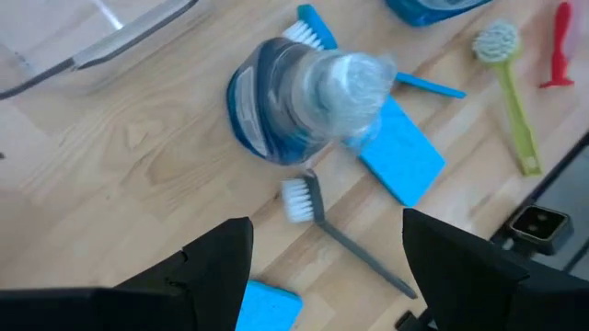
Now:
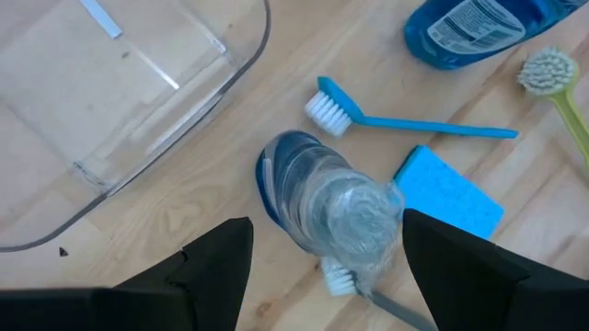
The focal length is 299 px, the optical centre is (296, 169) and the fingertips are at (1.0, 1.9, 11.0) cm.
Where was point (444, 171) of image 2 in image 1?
[402, 119]
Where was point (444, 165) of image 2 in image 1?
[403, 114]
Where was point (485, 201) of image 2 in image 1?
[432, 152]
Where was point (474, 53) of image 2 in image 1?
[442, 10]
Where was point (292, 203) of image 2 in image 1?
[282, 86]
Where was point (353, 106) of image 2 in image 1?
[330, 38]
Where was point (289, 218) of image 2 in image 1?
[278, 100]
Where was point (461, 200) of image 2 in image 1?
[413, 149]
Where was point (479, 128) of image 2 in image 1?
[436, 84]
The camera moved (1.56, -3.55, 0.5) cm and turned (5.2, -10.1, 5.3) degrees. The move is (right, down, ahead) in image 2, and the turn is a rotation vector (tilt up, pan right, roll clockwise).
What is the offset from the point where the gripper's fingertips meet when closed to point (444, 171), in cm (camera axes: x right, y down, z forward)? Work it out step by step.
In image 1: (402, 119)
Lens distortion: small
With the camera's turn undone = (402, 119) rotated by (-5.2, 10.1, -5.3) degrees = (460, 131)
Parallax in y = 131 − 171 = -40 px
Pixels from centre = 131 − 169 = -38 px
Depth = (focal length × move down − pixels from centre × move ahead) ÷ parallax = (299 × (-3.55) − (-38) × 0.5) ÷ (-40) = (-1061.45 − (-19)) ÷ (-40) = -1042.45 ÷ (-40) = 26.1 cm
Right of the camera = (x − centre x) × depth ÷ focal length = (444 − 296) × 26.1 ÷ 299 = 12.9 cm
Down from the camera = (y − centre y) × depth ÷ focal length = (171 − 169) × 26.1 ÷ 299 = 0.2 cm
Offset = (right, down, depth) − fingertips = (12.9, 0.2, 26.1) − (1.0, 1.9, 11.0) = (11.9, -1.7, 15.1) cm
Would closing now pinch that exact spot? no
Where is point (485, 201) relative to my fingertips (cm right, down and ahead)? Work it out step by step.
In image 1: (432, 152)
Lens distortion: small
With the camera's turn undone = (432, 152) rotated by (-5.2, 10.1, -5.3) degrees = (500, 162)
Parallax in y = 162 − 201 = -39 px
Pixels from centre = 162 − 169 = -7 px
Depth = (focal length × move down − pixels from centre × move ahead) ÷ parallax = (299 × (-3.55) − (-7) × 0.5) ÷ (-39) = (-1061.45 − (-3.5)) ÷ (-39) = -1057.95 ÷ (-39) = 27.1 cm
Right of the camera = (x − centre x) × depth ÷ focal length = (485 − 296) × 27.1 ÷ 299 = 17.1 cm
Down from the camera = (y − centre y) × depth ÷ focal length = (201 − 169) × 27.1 ÷ 299 = 2.9 cm
Offset = (right, down, depth) − fingertips = (17.1, 2.9, 27.1) − (1.0, 1.9, 11.0) = (16.1, 1.0, 16.1) cm
Would closing now pinch that exact spot? no
